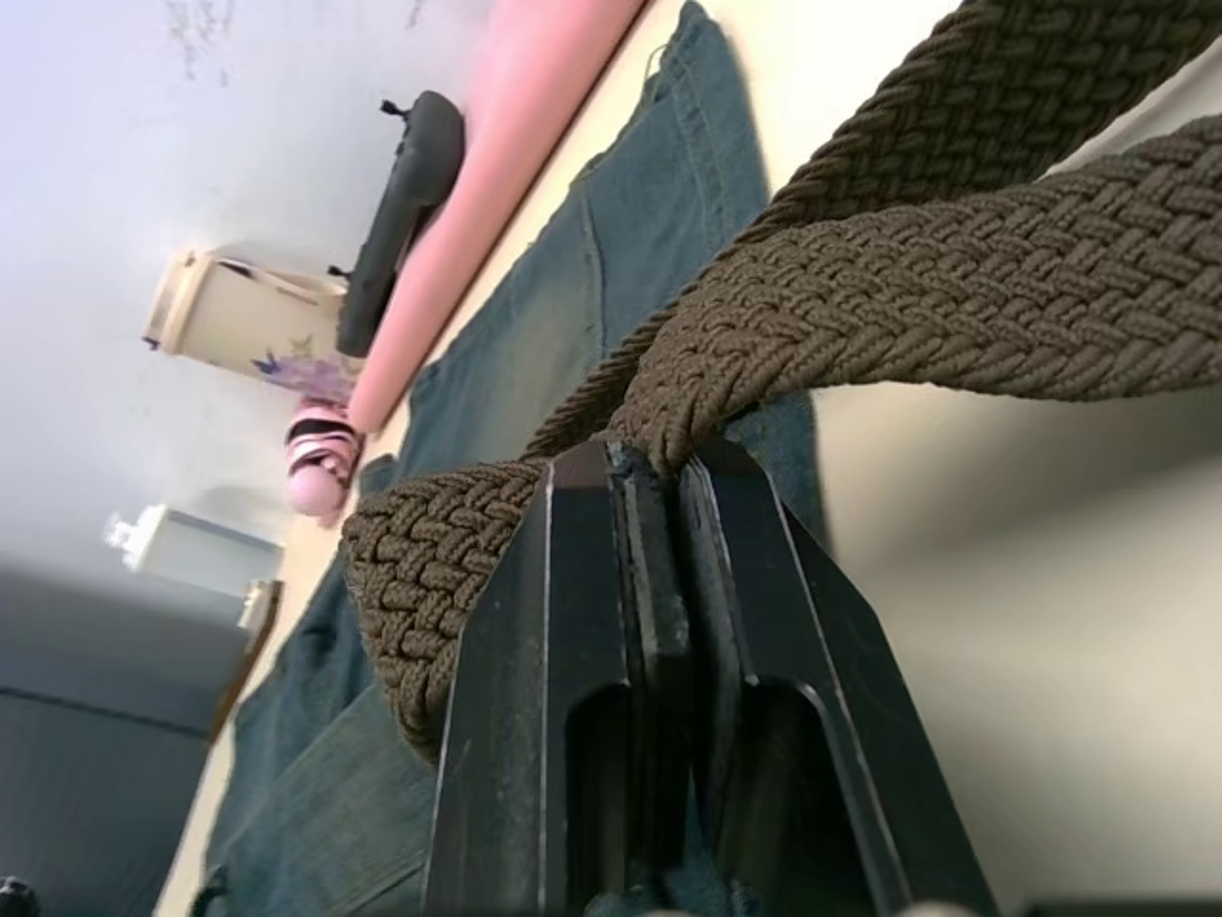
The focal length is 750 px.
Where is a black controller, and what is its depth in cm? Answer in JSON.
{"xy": [401, 163], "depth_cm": 48.7}
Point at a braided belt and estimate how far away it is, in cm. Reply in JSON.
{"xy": [993, 287], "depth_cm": 7.4}
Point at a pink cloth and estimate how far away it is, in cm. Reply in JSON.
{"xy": [514, 134], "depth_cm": 44.7}
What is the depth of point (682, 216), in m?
0.24
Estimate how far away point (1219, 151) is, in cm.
7.0
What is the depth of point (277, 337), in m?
0.65
